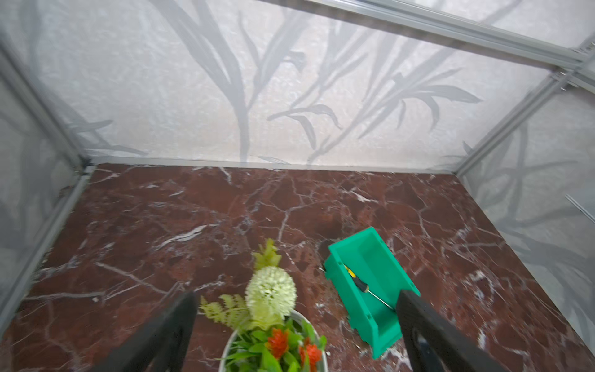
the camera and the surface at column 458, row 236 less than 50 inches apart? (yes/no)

yes

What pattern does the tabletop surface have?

Marble-like veins

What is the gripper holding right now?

Nothing

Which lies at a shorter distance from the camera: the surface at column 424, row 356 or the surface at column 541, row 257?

the surface at column 424, row 356

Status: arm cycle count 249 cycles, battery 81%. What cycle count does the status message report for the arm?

The arm cycle count is 249 cycles.

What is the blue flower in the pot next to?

There is no blue flower in the pot; its flowers are whitish and orange-red.

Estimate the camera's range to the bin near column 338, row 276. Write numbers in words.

sixteen inches

